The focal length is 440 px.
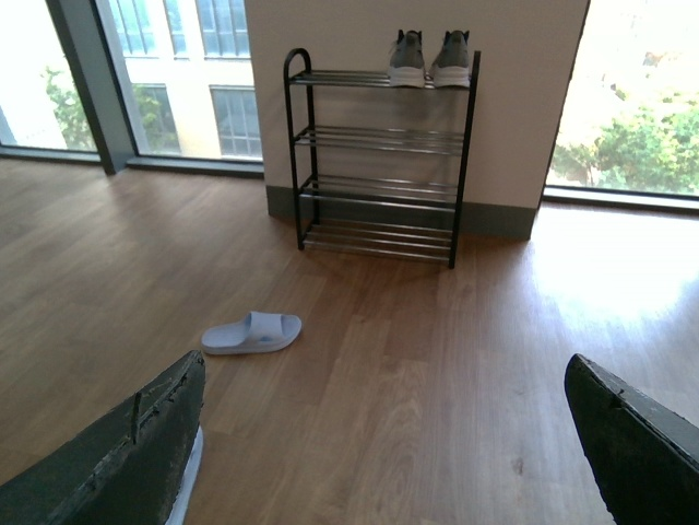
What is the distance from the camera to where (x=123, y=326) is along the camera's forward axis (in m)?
0.995

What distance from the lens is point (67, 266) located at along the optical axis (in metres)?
1.215

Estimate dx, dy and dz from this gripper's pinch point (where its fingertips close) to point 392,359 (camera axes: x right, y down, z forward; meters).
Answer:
(0.081, 0.167, 0.802)

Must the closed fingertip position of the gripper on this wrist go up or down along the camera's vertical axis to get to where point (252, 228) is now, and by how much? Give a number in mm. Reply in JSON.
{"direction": "up", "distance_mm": 151}

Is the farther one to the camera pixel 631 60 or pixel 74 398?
pixel 631 60

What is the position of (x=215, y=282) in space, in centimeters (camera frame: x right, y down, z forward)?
(-35.4, 4.0, 114.6)

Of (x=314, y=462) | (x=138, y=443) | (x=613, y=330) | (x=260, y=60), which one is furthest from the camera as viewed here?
(x=260, y=60)

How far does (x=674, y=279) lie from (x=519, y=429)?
0.741 metres

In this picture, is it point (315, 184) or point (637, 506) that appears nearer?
point (637, 506)

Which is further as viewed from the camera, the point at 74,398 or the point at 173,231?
the point at 173,231

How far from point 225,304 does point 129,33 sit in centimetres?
139.1

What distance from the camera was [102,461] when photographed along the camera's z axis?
0.066 m

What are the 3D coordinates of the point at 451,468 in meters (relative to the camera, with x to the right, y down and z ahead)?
(0.164, 0.323, 0.696)

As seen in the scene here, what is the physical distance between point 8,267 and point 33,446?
27.55 inches

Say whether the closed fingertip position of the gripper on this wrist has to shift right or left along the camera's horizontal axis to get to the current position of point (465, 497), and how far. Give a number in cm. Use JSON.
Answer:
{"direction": "right", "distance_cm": 16.8}

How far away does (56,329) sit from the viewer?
0.983 metres

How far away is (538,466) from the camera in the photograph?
2.291ft

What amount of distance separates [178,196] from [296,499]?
1280 mm

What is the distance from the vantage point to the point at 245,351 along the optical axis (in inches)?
37.25

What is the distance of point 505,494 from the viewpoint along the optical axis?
659 mm

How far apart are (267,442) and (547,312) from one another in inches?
27.90

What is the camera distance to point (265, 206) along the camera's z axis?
1554 mm

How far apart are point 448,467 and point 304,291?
56.1 cm

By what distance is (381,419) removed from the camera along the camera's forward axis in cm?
77.6

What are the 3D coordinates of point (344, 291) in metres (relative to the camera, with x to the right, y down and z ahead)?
(-0.013, 0.061, 1.110)

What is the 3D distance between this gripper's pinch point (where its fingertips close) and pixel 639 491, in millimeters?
53

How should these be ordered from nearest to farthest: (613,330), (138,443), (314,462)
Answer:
1. (138,443)
2. (314,462)
3. (613,330)
